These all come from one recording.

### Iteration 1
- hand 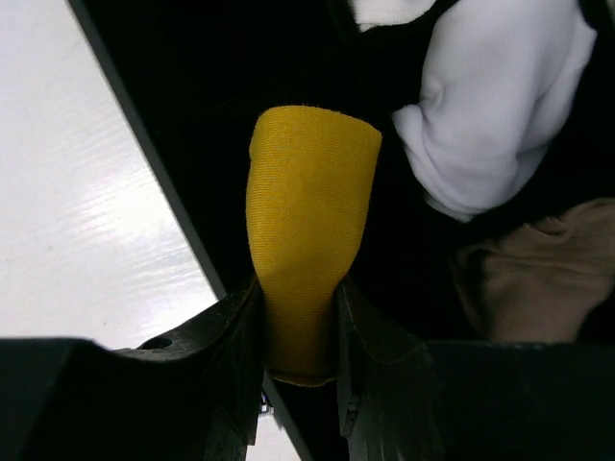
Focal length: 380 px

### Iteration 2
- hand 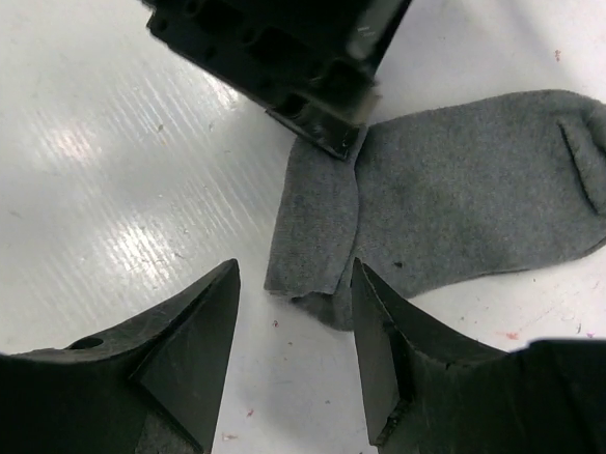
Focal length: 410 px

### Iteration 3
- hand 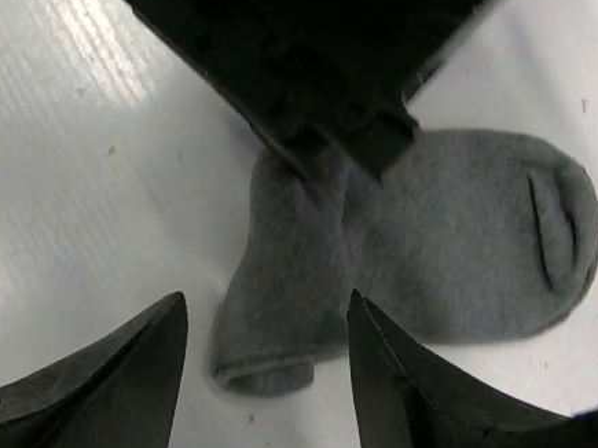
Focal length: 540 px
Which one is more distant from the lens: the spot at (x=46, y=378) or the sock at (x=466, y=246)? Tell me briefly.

I'd go with the sock at (x=466, y=246).

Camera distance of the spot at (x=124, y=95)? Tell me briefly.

Around 192 millimeters.

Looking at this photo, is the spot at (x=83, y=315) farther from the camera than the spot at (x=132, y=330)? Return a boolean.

True

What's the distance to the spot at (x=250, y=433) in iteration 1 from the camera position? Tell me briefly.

103 millimeters.

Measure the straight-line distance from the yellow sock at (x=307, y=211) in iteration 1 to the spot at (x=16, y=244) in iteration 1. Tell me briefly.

Straight line: 223 millimeters.

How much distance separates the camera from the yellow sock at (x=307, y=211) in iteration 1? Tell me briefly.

I'd estimate 116 millimeters.

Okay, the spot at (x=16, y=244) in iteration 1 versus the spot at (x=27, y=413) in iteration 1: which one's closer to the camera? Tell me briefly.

It's the spot at (x=27, y=413) in iteration 1.

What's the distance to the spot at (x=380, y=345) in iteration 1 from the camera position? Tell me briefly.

Maybe 74 millimeters.

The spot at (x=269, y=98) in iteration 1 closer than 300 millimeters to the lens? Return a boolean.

True

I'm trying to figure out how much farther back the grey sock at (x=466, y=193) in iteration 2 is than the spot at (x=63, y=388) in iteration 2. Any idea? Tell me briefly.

Estimated 151 millimeters.

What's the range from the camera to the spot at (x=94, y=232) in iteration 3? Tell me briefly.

185 millimeters from the camera.

